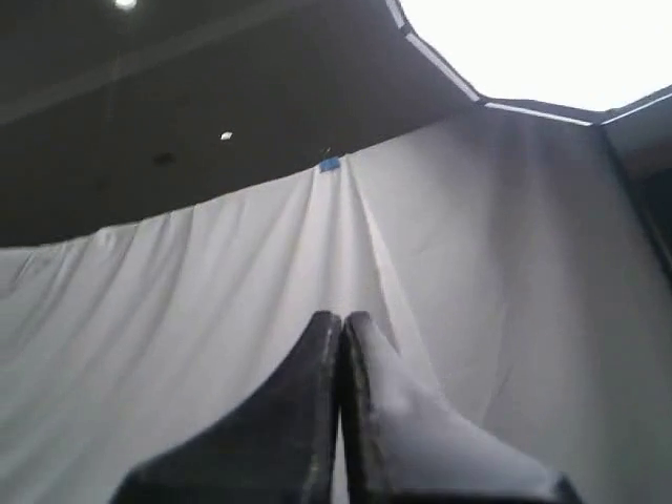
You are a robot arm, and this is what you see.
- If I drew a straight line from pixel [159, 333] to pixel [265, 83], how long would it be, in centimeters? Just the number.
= 136.2
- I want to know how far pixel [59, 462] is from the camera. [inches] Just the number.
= 40.7
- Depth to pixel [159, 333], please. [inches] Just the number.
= 42.9
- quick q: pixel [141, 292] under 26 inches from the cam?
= no
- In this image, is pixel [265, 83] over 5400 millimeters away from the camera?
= no
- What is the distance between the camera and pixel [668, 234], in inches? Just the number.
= 41.5
